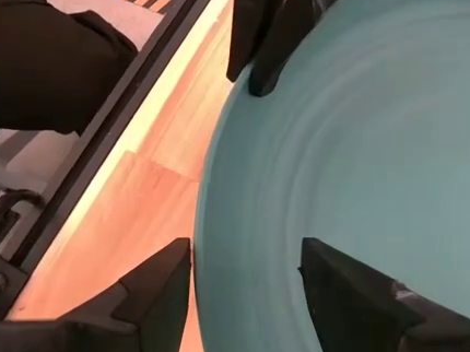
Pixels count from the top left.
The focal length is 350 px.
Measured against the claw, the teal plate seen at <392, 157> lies right.
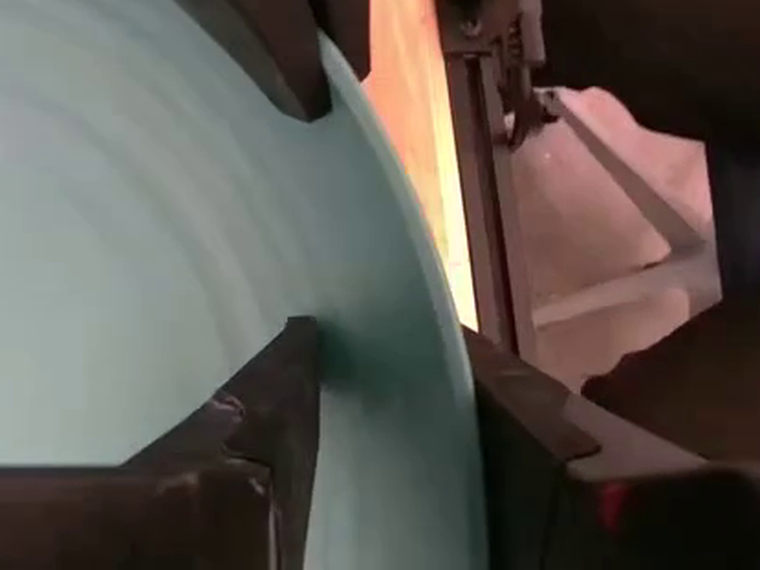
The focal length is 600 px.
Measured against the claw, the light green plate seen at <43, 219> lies left.
